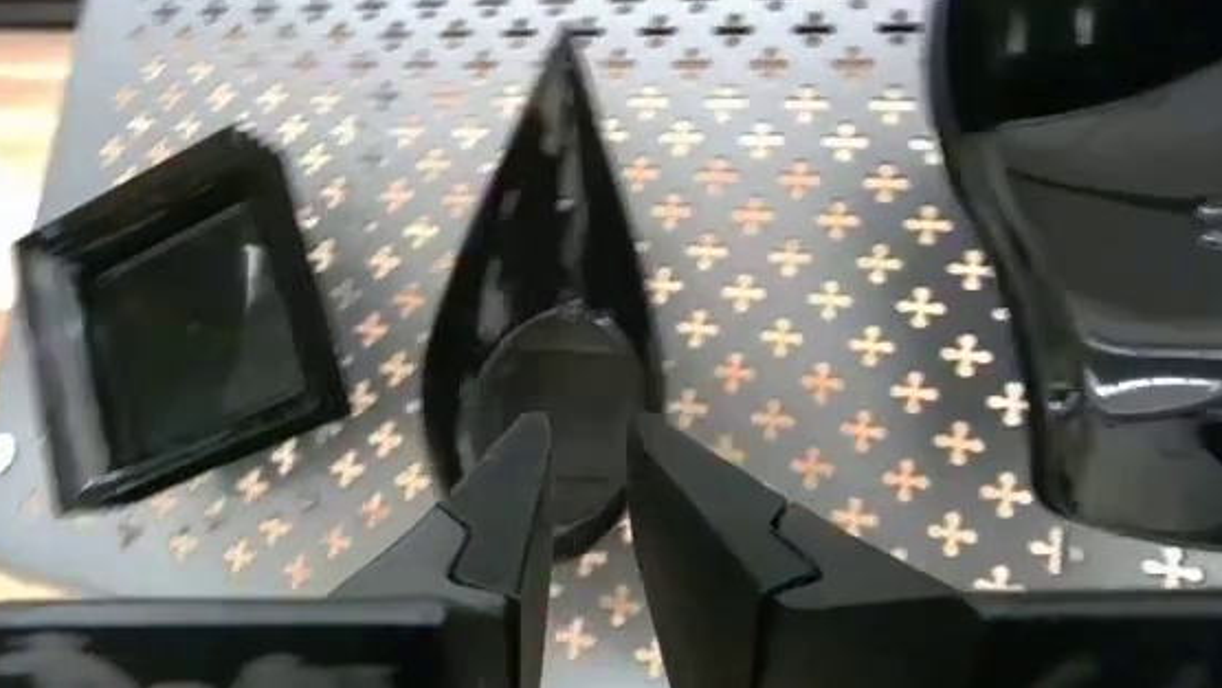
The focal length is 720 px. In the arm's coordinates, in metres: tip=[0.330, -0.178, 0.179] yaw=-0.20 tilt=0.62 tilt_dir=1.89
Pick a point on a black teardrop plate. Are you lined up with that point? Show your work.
Black teardrop plate: pixel (550, 335)
Going straight down, the gripper lands at: (648, 450)
Offset right in the image ~ -0.016 m
Offset up in the image ~ 0.022 m
Image right, in the arm's axes = (cos(yaw), sin(yaw)) = (cos(-0.20), sin(-0.20)) = (0.980, -0.199)
Image up, in the arm's axes = (-sin(yaw), cos(yaw)) = (0.199, 0.980)
Move = offset right * image right + offset up * image up = -0.016 * (0.980, -0.199) + 0.022 * (0.199, 0.980) = (-0.011, 0.025) m
Target = tip + move = (0.330, -0.178) + (-0.011, 0.025) = (0.319, -0.153) m
Length of the move = sqrt((-0.011)**2 + 0.025**2) = 0.027 m
Lined up (within 0.02 m)? 0.027 >= 0.02, so no
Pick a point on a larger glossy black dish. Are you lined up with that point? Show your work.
Larger glossy black dish: pixel (1089, 225)
Going straight down, the gripper lands at: (648, 450)
Offset right in the image ~ 0.076 m
Offset up in the image ~ 0.037 m
Image right, in the arm's axes = (cos(yaw), sin(yaw)) = (cos(-0.20), sin(-0.20)) = (0.980, -0.199)
Image up, in the arm's axes = (-sin(yaw), cos(yaw)) = (0.199, 0.980)
Move = offset right * image right + offset up * image up = 0.076 * (0.980, -0.199) + 0.037 * (0.199, 0.980) = (0.082, 0.021) m
Target = tip + move = (0.330, -0.178) + (0.082, 0.021) = (0.412, -0.157) m
Length of the move = sqrt(0.082**2 + 0.021**2) = 0.085 m
Lined up (within 0.02 m)? 0.085 >= 0.02, so no
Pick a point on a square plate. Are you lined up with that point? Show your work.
Square plate: pixel (185, 346)
Going straight down, the gripper lands at: (648, 450)
Offset right in the image ~ -0.094 m
Offset up in the image ~ 0.022 m
Image right, in the arm's axes = (cos(yaw), sin(yaw)) = (cos(-0.20), sin(-0.20)) = (0.980, -0.199)
Image up, in the arm's axes = (-sin(yaw), cos(yaw)) = (0.199, 0.980)
Move = offset right * image right + offset up * image up = -0.094 * (0.980, -0.199) + 0.022 * (0.199, 0.980) = (-0.088, 0.040) m
Target = tip + move = (0.330, -0.178) + (-0.088, 0.040) = (0.242, -0.138) m
Length of the move = sqrt((-0.088)**2 + 0.040**2) = 0.097 m
Lined up (within 0.02 m)? 0.097 >= 0.02, so no
